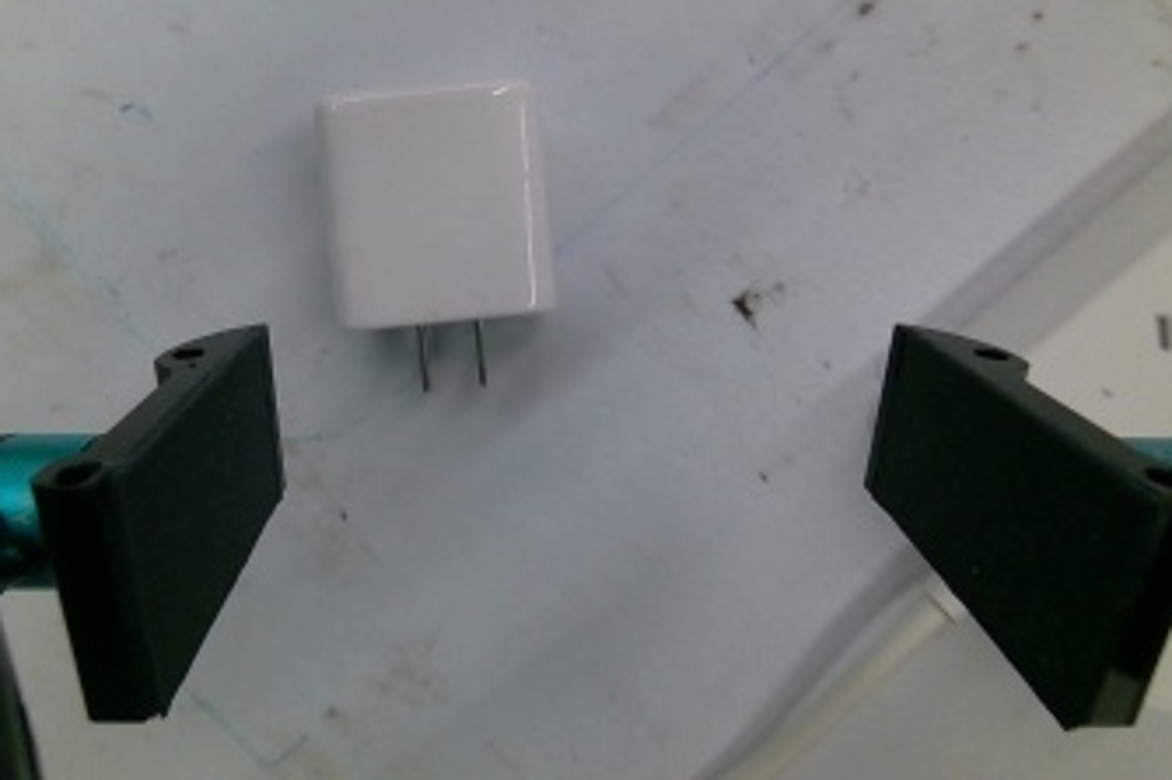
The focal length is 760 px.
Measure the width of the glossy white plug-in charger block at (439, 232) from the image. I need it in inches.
1.7
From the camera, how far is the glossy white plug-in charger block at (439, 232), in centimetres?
15.4
